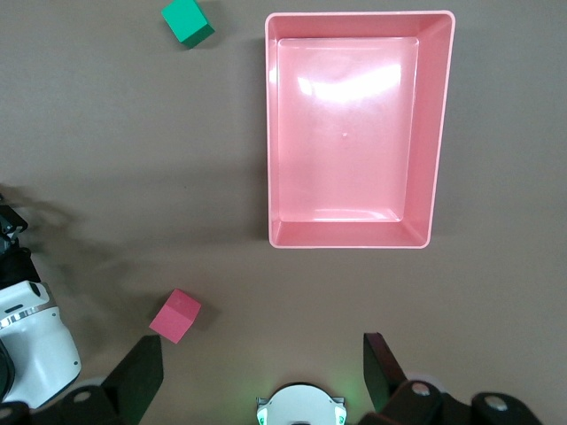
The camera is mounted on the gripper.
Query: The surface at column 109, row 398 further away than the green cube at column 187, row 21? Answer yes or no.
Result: No.
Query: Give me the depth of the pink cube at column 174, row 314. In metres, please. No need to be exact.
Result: Roughly 0.61 metres.
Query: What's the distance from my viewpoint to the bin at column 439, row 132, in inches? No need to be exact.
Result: Roughly 19 inches.
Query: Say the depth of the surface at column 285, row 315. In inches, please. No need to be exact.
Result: Roughly 26 inches.
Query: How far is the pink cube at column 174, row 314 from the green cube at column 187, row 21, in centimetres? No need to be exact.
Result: Roughly 47 centimetres.
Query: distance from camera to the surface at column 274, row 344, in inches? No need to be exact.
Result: Roughly 27 inches.
